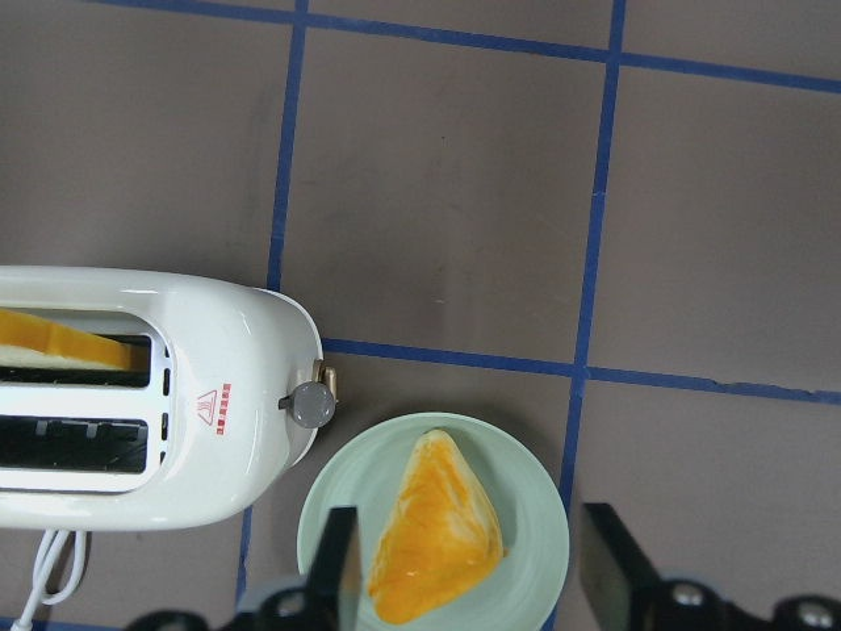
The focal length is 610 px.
What's the minimum gripper opening that fits around the grey round knob at (x=310, y=404), in millimetres? Just the number. 23
How distant is the green plate at (x=518, y=597) from the grey round knob at (x=310, y=404), in millimetres? Just the number. 257
Is the grey round knob at (x=310, y=404) or is the green plate the farther one from the camera? green plate
